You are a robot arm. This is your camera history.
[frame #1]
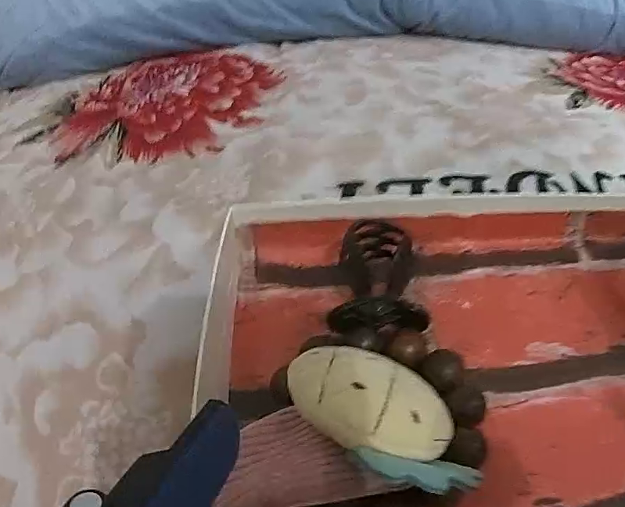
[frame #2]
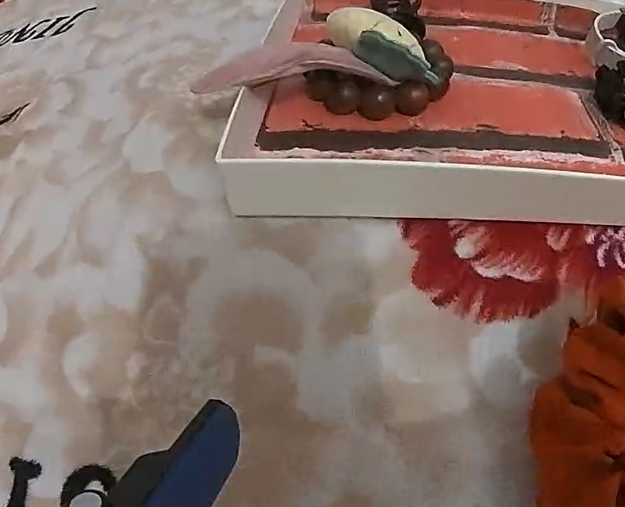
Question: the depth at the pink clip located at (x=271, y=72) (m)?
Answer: 0.230

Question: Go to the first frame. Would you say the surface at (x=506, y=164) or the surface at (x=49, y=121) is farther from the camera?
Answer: surface at (x=49, y=121)

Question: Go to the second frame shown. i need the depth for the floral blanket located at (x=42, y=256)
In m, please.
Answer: 0.225

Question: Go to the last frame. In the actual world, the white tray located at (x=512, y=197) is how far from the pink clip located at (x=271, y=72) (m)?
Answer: 0.132

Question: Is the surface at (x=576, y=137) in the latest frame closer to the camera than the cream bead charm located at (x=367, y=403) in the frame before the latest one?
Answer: nope

